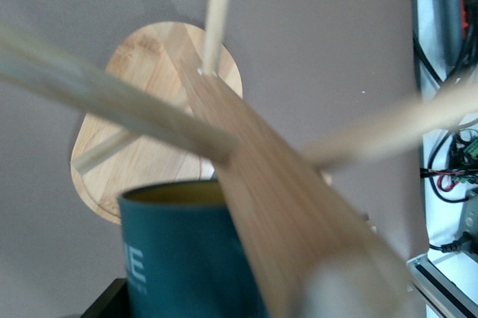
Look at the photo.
Horizontally, is the cutting board near (144, 59) to the left or right of the gripper in the frame?
Answer:
left
What depth direction, closer to the camera or farther from it, takes the cutting board near (144, 59) to the cup near (200, 315)?
Answer:
closer
Which way in the image, up or down, should the robot move the cutting board near (144, 59) to put it at the cup near (200, 315)?
Answer:
down
